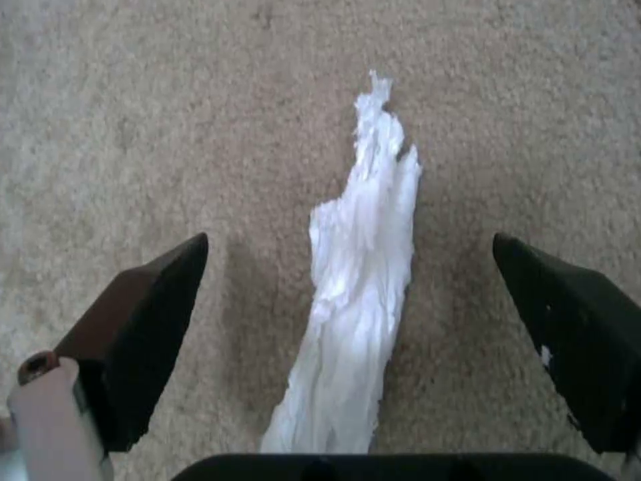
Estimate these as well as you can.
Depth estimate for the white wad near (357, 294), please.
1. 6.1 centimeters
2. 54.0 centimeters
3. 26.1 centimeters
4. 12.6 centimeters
4.
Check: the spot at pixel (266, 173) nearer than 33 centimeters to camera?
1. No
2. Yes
2.
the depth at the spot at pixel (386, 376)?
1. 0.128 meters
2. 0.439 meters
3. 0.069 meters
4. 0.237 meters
1.
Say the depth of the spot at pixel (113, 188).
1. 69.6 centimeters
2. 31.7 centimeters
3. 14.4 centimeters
3.
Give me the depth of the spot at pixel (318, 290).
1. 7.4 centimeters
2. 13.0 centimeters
2.
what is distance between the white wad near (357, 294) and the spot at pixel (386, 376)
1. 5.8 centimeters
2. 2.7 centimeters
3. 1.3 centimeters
2.
